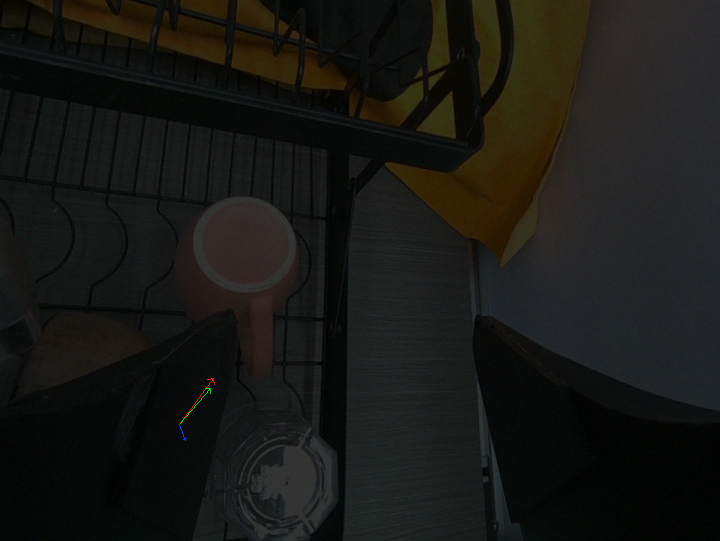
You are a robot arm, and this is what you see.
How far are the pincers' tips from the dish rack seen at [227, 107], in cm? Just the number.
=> 7.9
